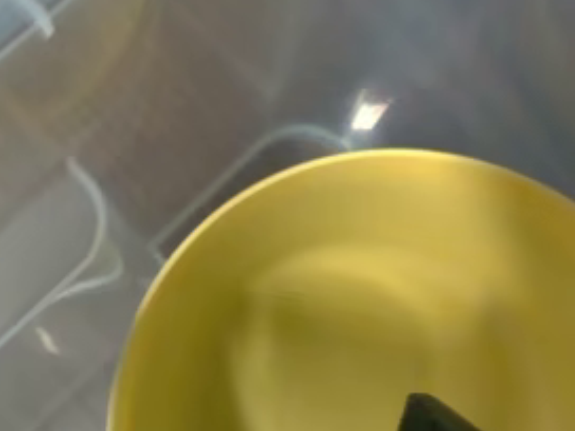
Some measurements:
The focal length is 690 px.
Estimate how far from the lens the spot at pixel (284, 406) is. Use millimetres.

Approx. 170 mm

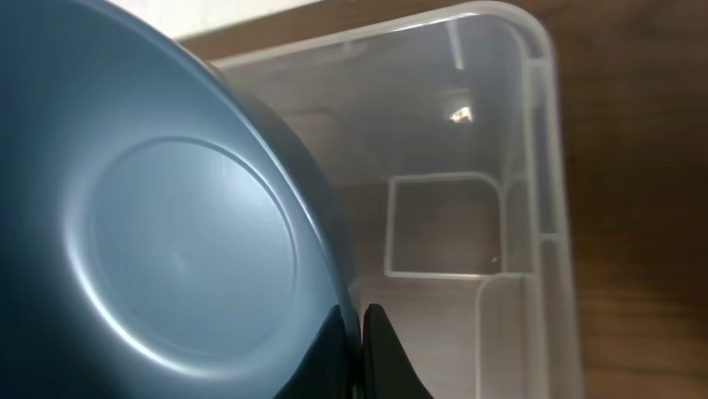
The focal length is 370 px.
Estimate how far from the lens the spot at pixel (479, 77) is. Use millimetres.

Approx. 157 mm

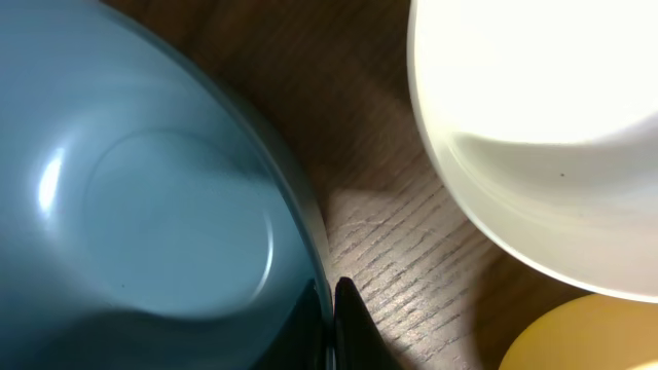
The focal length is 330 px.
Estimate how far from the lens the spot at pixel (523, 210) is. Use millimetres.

Approx. 110 mm

